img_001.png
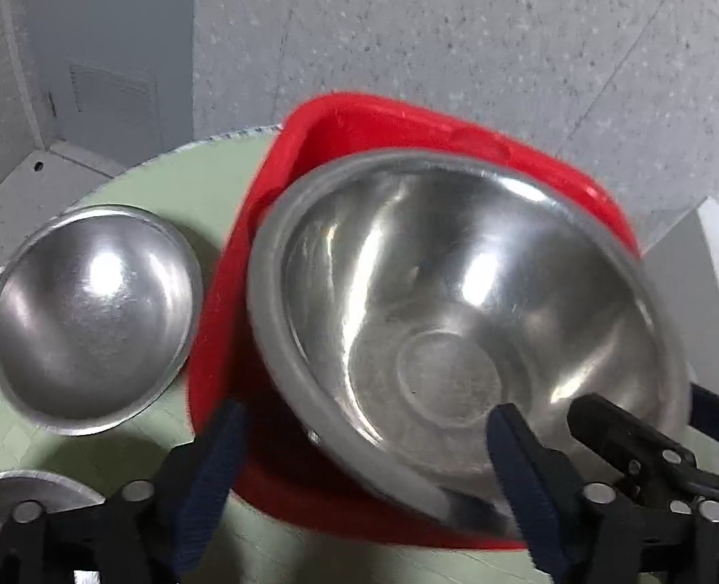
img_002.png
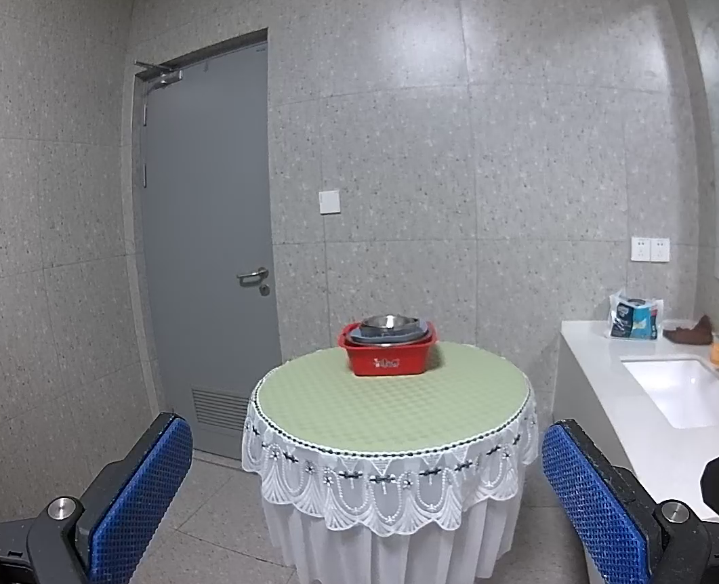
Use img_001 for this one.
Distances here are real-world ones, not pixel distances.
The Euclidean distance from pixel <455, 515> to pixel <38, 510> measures 0.10 meters.
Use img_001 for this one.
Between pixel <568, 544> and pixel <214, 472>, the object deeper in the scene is pixel <214, 472>.
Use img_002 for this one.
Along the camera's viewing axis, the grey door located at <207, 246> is 1.92 meters out.
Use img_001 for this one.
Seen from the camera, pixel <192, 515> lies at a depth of 0.07 meters.
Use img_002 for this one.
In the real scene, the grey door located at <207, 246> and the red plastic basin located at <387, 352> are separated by 1.35 meters, point to point.
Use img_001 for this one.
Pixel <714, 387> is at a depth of 0.60 meters.
